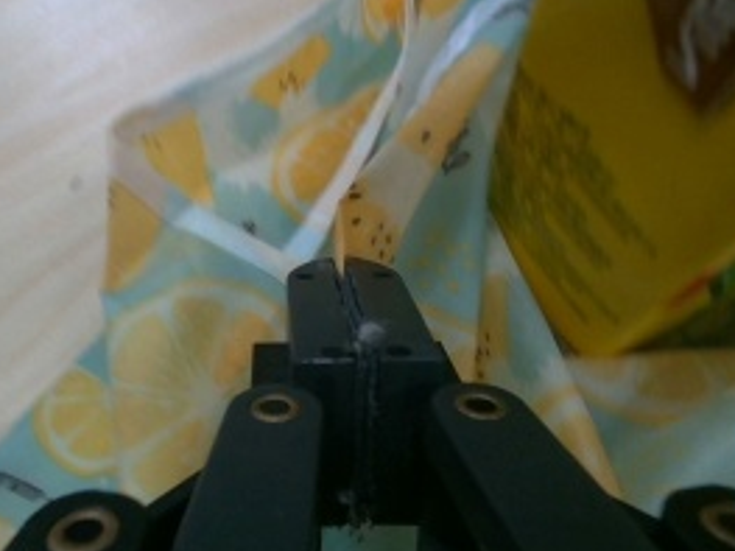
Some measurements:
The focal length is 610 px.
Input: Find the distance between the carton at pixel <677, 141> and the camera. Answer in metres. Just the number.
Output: 0.077
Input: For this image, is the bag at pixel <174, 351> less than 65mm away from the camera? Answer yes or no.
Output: No.
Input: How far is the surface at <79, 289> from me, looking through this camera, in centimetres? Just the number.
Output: 16.0
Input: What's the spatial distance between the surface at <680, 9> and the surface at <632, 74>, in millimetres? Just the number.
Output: 11
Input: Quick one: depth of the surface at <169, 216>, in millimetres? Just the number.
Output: 165
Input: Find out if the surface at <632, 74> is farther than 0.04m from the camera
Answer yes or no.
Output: Yes.
